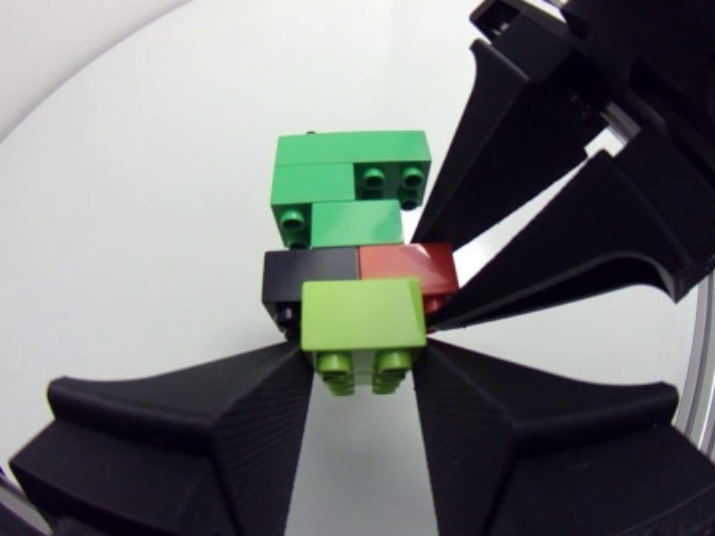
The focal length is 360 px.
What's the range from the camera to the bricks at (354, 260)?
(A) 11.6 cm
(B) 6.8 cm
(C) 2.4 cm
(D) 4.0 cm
(A)
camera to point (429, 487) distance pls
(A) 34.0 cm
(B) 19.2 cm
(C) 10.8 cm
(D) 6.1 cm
(B)
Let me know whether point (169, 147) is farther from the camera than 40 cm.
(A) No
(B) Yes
(A)
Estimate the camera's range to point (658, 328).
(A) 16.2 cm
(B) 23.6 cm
(B)
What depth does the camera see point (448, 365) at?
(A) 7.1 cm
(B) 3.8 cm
(A)
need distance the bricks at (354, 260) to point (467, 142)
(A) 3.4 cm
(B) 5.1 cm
(B)
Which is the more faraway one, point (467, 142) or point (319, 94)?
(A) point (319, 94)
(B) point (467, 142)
(A)
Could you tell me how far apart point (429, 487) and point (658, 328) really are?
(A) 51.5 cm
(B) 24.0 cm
(B)
